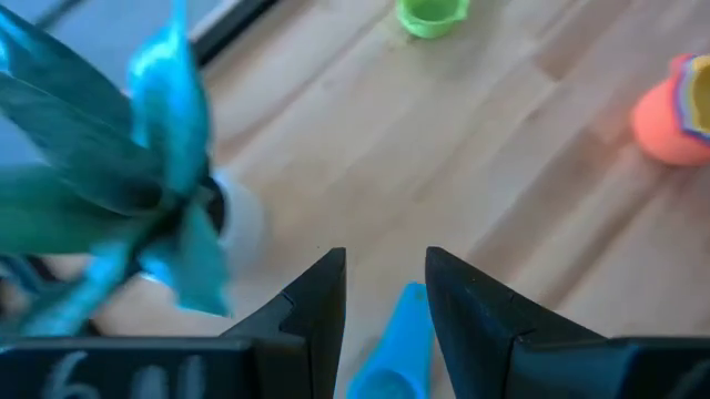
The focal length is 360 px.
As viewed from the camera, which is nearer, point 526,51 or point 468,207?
point 468,207

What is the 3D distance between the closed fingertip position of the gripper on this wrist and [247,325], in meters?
0.056

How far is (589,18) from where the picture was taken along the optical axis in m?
0.364

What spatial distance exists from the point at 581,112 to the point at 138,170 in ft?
1.241

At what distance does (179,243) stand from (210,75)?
251 mm

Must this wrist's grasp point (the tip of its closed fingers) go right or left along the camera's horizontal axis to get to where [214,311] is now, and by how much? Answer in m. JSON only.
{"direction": "left", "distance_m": 0.060}

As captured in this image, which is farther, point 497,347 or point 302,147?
point 302,147

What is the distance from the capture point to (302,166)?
34.7 cm

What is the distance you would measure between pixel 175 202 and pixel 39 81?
0.094 m

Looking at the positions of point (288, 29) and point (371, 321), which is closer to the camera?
point (371, 321)

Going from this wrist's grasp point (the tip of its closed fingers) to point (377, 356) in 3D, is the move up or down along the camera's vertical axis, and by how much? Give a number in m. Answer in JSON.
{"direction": "down", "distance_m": 0.103}

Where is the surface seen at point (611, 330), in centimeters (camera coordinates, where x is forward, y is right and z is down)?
(30.5, 21.8, 11.0)

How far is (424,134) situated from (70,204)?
0.913 feet

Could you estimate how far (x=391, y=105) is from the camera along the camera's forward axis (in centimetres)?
35.5

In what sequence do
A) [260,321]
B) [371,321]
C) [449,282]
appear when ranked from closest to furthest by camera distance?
[260,321], [449,282], [371,321]

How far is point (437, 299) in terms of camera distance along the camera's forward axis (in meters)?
0.094

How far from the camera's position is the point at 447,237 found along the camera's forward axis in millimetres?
327

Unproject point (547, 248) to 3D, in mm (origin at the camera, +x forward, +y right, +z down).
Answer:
(321, 171, 42)

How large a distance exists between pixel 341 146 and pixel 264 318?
0.295m

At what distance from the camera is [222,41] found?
372 mm

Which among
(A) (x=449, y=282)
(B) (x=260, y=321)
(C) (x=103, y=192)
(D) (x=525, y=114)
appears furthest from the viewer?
(D) (x=525, y=114)

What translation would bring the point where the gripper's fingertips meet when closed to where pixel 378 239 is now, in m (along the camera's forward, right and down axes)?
(0.220, 0.010, 0.015)

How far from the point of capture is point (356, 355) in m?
0.311

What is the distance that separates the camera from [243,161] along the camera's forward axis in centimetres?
35.1

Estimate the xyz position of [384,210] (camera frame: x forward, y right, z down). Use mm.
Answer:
(335, 25, 7)

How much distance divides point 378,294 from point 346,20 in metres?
0.281

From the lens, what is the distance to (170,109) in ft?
0.550
